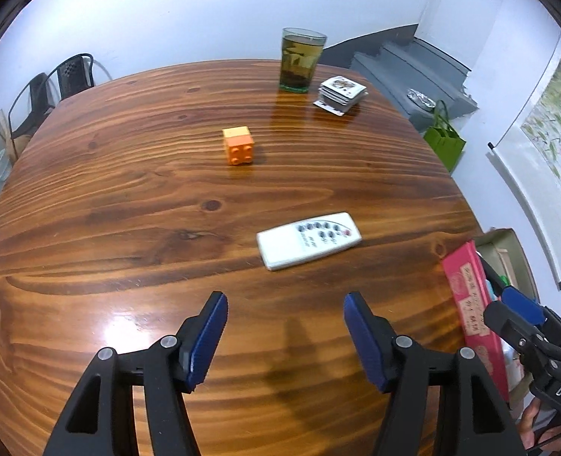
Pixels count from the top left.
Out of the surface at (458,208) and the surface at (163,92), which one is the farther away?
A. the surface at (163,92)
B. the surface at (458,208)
A. the surface at (163,92)
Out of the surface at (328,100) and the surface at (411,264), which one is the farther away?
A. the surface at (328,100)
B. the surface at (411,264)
A. the surface at (328,100)
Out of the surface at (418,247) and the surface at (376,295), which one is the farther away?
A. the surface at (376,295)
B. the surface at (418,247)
B. the surface at (418,247)
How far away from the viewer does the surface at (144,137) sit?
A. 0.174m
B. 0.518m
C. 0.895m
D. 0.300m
D. 0.300m
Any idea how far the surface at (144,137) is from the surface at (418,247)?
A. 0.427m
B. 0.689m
A. 0.427m
